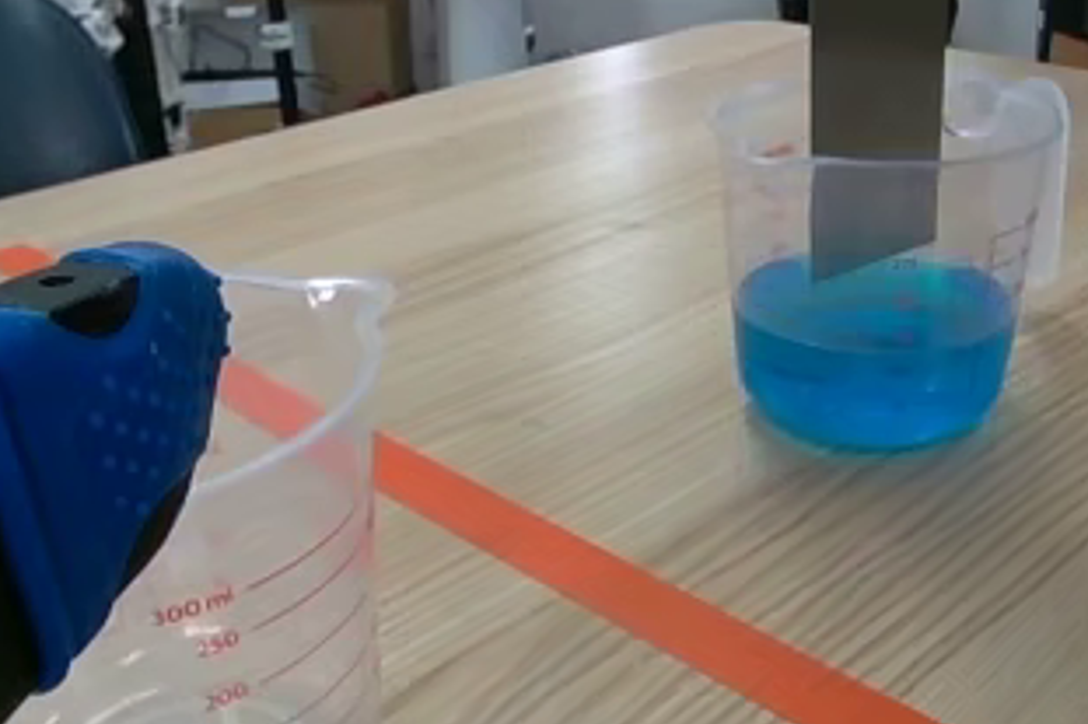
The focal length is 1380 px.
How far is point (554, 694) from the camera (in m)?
0.28
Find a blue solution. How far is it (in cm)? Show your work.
Position in the image: (886, 355)
Opposite edges: (739, 355), (1009, 355)
Span in the image = 1009 - 739 = 270 px
True span ≈ 7.3 cm
Depth = focal length * true span / span in the image = 1380 * 7.3 / 270 = 37.3 cm
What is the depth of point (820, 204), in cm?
33.6
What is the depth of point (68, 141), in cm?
69.7
